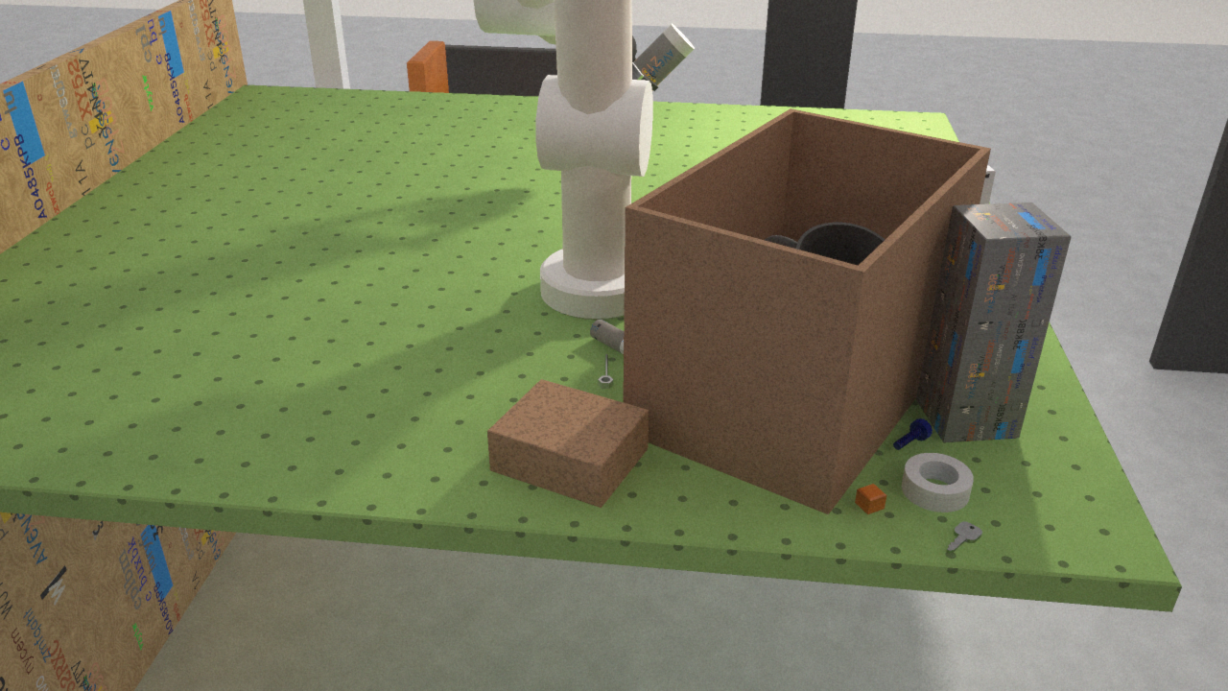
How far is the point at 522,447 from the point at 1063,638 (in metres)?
1.242

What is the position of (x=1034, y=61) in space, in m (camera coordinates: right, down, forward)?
(1.913, -1.289, 4.637)

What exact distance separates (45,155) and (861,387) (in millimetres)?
1082

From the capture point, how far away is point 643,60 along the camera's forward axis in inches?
52.80

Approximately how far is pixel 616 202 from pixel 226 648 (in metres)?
1.083

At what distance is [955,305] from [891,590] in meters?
1.035

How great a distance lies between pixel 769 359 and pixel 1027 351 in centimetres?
24.2

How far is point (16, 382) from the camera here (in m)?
0.988

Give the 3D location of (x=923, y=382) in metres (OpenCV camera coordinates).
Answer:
(0.288, 0.034, 0.948)

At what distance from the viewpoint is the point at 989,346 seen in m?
0.861

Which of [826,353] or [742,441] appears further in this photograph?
[742,441]

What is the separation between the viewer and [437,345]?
1.052m

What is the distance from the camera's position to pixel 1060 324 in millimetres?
2578

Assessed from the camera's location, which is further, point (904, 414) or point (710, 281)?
point (904, 414)

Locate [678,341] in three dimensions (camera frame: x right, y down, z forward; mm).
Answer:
(53, -4, 837)

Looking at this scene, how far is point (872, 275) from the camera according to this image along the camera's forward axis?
733 mm

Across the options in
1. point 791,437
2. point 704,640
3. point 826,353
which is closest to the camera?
point 826,353

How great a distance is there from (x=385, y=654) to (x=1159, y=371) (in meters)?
1.859

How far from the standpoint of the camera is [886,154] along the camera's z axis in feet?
3.207

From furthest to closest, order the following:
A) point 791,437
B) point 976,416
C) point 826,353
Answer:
point 976,416, point 791,437, point 826,353

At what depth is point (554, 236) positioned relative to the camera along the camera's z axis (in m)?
1.279

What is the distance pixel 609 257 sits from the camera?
108.8 cm
